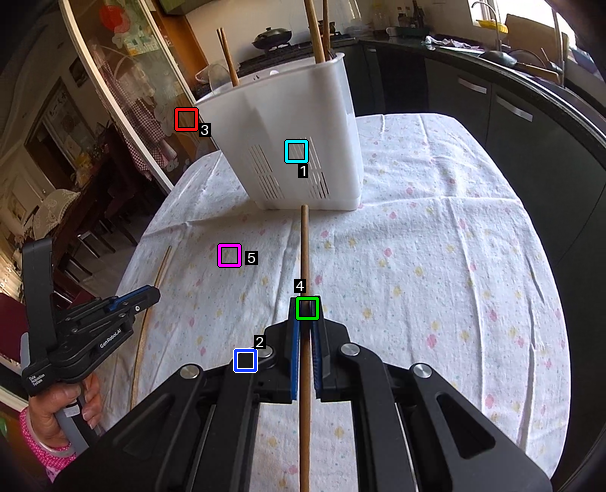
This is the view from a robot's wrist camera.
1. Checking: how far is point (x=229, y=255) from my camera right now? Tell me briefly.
That's 265mm.
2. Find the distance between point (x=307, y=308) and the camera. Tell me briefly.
120mm, roughly.
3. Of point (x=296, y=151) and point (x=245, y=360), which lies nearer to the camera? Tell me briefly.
I'd say point (x=245, y=360).
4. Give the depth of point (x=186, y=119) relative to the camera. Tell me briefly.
It's roughly 1272mm from the lens.
